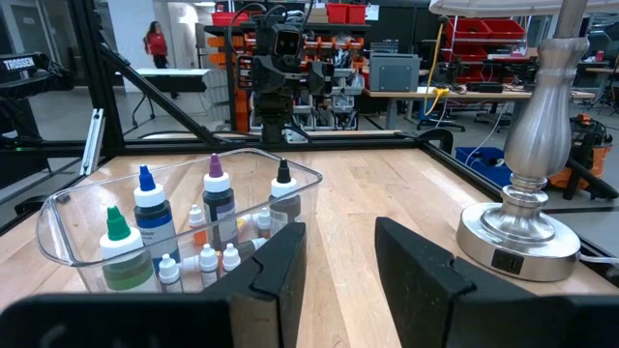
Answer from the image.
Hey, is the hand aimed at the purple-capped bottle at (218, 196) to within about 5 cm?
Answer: Nope
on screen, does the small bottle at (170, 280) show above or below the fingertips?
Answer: Below
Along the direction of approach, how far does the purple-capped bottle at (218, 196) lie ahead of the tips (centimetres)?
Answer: 19.5 cm
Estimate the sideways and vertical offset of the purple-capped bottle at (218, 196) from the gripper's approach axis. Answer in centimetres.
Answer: Left: 10.4 cm / down: 7.6 cm
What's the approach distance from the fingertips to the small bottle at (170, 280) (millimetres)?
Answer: 114 mm
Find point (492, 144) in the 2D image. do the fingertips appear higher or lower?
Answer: Lower
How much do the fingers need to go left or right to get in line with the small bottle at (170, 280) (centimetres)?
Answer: Left: 12.5 cm
